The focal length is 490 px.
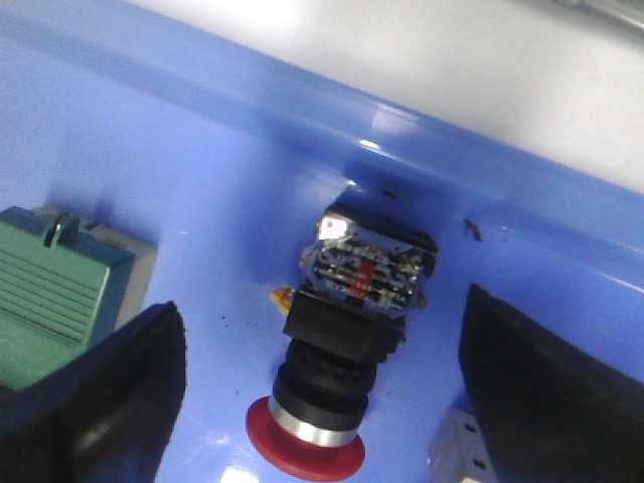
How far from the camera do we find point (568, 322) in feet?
0.522

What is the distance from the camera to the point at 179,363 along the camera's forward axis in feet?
0.361

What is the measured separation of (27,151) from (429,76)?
0.144 metres

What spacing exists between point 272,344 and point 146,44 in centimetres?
10.6

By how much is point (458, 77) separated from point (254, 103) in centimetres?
6.6

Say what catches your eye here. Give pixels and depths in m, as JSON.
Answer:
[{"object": "blue tray", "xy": [200, 200], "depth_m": 0.172}, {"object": "pale grey block", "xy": [462, 458], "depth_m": 0.142}]

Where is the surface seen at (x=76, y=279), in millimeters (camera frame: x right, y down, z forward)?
(-75, 18, 151)

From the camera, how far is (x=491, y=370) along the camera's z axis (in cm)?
10.3

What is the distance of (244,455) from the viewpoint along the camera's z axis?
185 millimetres

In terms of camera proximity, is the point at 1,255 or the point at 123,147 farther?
the point at 123,147

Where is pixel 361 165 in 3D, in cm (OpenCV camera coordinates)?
(1.2, -1.7, 15.3)

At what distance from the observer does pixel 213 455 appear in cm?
18.7

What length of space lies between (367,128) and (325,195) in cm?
3.9

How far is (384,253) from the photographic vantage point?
0.447ft

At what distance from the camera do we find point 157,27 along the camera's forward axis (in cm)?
13.6

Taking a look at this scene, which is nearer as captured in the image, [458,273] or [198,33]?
[198,33]

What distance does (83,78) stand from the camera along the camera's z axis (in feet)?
0.563
